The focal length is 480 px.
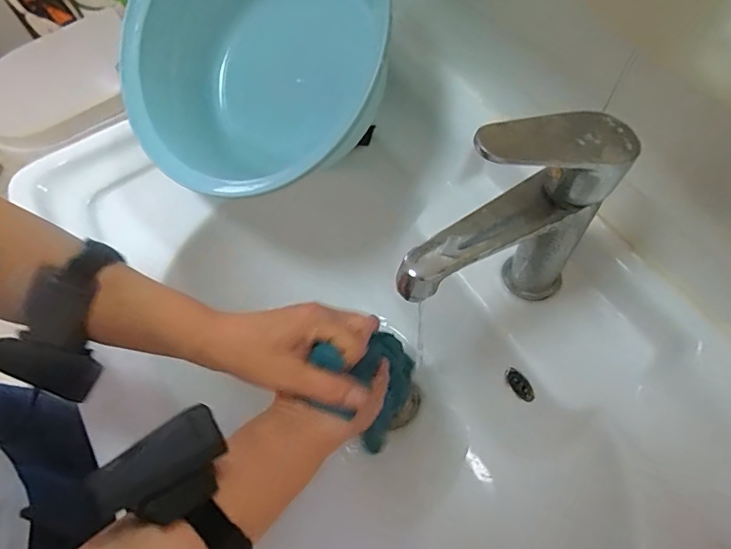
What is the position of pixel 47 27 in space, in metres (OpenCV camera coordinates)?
(-1.084, -0.842, 1.637)

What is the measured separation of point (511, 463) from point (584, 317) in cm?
16.9

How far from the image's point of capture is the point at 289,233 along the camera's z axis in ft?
1.760

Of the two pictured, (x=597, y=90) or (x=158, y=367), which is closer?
(x=597, y=90)

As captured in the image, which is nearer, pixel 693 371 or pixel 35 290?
pixel 35 290

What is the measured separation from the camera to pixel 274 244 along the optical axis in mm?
543

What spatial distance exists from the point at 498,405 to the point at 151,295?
35.6 cm

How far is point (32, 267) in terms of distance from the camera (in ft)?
1.003

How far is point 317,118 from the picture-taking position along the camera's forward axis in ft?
1.738

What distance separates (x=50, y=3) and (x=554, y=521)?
203.5cm

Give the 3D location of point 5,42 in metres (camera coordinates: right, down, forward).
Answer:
(-1.233, -0.795, 1.646)

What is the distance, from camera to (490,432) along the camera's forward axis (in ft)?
1.657

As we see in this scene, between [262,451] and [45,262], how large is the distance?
18.5cm

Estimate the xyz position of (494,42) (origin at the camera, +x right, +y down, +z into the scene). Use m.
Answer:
(0.120, -0.214, 0.444)

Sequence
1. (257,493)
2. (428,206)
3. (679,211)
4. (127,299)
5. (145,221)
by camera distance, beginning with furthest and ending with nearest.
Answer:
1. (145,221)
2. (428,206)
3. (679,211)
4. (127,299)
5. (257,493)

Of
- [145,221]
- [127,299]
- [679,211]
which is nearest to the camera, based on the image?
[127,299]

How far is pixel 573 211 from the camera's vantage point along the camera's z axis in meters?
0.314

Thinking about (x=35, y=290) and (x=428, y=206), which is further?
(x=428, y=206)

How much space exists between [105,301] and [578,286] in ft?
1.278

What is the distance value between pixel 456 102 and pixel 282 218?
0.734ft

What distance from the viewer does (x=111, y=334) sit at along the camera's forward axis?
0.335 meters

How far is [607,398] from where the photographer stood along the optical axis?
15.77 inches

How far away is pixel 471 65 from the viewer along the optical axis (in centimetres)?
48.3
